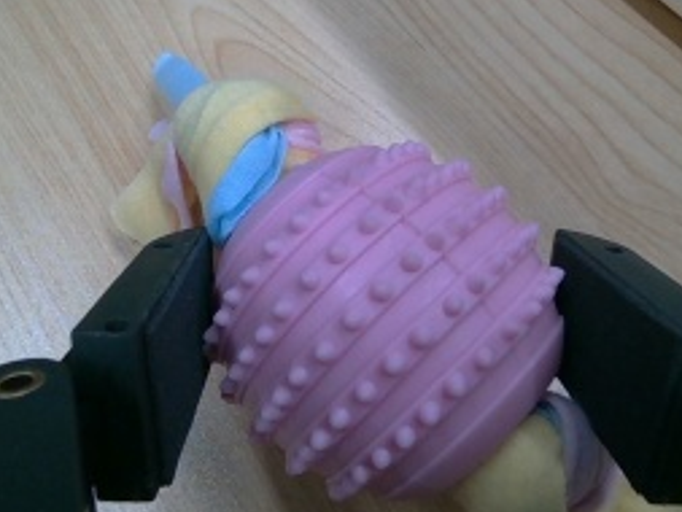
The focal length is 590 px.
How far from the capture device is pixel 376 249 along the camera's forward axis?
2.89 inches

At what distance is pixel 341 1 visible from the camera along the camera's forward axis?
16.8cm

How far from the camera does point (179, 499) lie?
4.47 inches

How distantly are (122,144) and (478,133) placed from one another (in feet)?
0.297

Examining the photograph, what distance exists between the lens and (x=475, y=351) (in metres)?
0.071

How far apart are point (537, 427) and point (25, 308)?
0.360 feet

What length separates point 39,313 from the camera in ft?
0.422

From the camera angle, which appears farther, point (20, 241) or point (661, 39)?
point (661, 39)

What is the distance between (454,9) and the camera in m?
0.168

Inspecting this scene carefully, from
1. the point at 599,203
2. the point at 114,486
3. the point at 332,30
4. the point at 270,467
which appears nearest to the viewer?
the point at 114,486

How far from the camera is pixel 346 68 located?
0.158 m

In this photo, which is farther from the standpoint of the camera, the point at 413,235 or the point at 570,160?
the point at 570,160

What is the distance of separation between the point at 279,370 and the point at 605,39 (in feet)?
0.473

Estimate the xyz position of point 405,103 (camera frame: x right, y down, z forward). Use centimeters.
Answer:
(1.7, -4.0, 15.3)

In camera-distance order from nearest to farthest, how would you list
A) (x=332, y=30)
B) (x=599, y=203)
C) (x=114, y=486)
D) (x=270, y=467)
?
(x=114, y=486)
(x=270, y=467)
(x=599, y=203)
(x=332, y=30)

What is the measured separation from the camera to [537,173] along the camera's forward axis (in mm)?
146

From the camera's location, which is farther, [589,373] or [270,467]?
[270,467]

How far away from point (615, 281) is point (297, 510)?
0.074 metres

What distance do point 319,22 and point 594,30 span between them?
0.078 metres

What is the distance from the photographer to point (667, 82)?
6.26 inches

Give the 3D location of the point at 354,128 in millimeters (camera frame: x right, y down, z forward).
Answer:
(3, -33, 150)

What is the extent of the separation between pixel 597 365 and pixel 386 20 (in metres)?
0.121

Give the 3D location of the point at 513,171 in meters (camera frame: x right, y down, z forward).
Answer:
(0.043, -0.021, 0.146)
